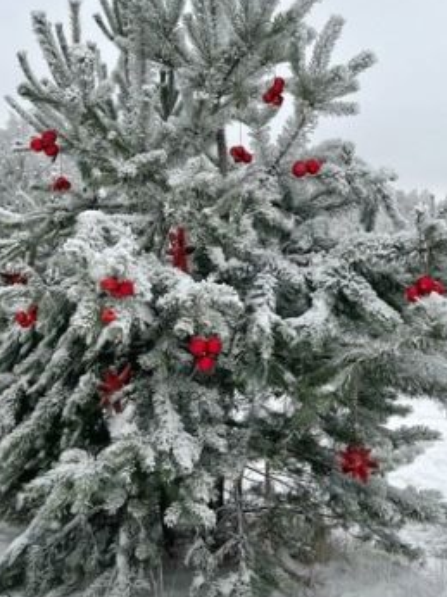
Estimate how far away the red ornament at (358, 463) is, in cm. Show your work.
Opposite edges: (339, 463), (377, 463)
Actual size ≈ 21.3 cm
Size in pixels = 377 - 339 = 38 px
Focal length ≈ 700 px
Depth = focal length * actual size / size in pixels = 700 * 21.3 / 38 = 392.4 cm
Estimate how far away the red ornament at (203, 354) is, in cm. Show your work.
Opposite edges: (205, 335), (205, 373)
Actual size ≈ 20.3 cm
Size in pixels = 373 - 335 = 38 px
Depth = focal length * actual size / size in pixels = 700 * 20.3 / 38 = 373.9 cm
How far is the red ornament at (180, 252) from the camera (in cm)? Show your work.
Opposite edges: (181, 227), (182, 271)
Actual size ≈ 28.6 cm
Size in pixels = sqrt((182 - 181)^2 + (271 - 227)^2) = 44 px
Depth = focal length * actual size / size in pixels = 700 * 28.6 / 44 = 455.0 cm
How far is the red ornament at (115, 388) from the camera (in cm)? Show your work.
Opposite edges: (127, 364), (106, 407)
Actual size ≈ 29.8 cm
Size in pixels = sqrt((127 - 106)^2 + (407 - 364)^2) = 48 px
Depth = focal length * actual size / size in pixels = 700 * 29.8 / 48 = 434.6 cm
